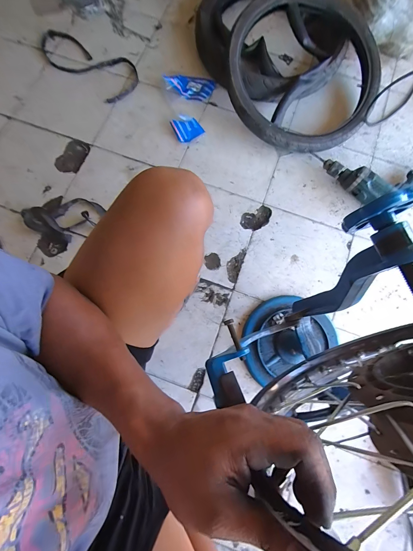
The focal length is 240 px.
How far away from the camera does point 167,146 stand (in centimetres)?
80.6

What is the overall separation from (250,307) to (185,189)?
50.0 centimetres

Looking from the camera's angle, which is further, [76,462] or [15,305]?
[76,462]

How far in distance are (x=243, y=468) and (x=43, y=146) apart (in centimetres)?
101.3

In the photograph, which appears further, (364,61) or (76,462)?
(364,61)

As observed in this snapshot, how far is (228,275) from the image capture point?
2.395 feet

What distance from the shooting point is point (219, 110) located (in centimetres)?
84.3

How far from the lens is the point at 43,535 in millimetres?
202

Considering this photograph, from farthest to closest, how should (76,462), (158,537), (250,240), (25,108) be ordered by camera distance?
(25,108) > (250,240) > (158,537) > (76,462)

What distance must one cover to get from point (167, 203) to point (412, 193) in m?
0.24

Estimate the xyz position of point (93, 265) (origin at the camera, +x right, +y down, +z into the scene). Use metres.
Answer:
(-0.142, -0.013, 0.304)

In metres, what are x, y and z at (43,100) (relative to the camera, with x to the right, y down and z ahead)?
(-0.540, -0.581, 0.805)

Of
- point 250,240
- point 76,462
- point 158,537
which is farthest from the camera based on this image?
point 250,240

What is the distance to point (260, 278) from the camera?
73.1 cm

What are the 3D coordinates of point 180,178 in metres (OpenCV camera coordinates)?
(-0.030, -0.112, 0.280)

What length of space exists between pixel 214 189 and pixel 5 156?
0.68 metres

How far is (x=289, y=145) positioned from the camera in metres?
0.80

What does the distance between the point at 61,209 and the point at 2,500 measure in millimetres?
726

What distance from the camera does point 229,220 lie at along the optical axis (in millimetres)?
767

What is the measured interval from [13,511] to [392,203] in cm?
40.3

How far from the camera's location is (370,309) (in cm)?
72.5

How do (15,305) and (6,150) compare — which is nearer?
(15,305)

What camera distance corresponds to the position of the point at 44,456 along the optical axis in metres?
0.22
